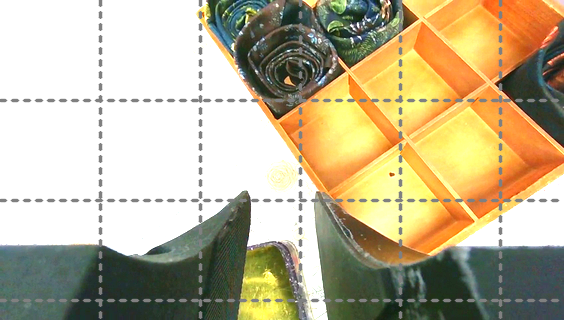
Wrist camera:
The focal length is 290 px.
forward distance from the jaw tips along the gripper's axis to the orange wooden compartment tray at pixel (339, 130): 5.6 inches
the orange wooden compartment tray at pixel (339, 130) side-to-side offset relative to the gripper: right 2.3 inches
